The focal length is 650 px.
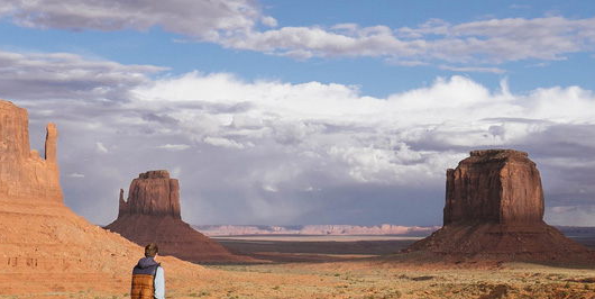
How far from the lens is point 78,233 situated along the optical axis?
274ft

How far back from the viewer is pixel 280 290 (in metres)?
70.6

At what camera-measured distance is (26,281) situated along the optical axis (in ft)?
225

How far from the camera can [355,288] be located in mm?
72839

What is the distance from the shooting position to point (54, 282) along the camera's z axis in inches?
2734

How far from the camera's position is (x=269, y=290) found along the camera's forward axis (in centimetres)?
7092

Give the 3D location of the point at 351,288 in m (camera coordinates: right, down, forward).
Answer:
(6.33, 15.72, 72.97)

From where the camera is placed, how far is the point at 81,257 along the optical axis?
7748 cm

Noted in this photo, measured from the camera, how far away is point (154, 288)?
987cm

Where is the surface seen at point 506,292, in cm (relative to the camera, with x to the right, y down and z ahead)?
(1970, 1350, 5845)

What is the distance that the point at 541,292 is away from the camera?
183ft
